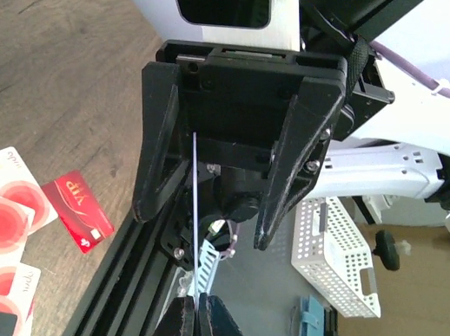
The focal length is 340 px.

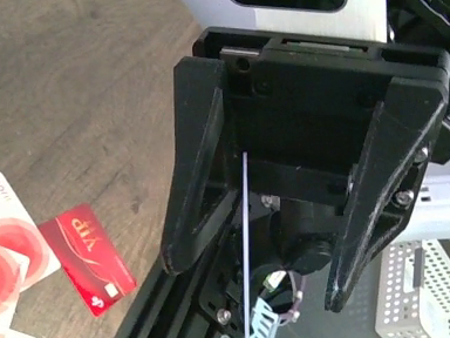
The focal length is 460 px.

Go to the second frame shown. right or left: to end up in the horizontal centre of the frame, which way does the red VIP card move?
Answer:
Right
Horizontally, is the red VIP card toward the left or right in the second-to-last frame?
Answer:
Left
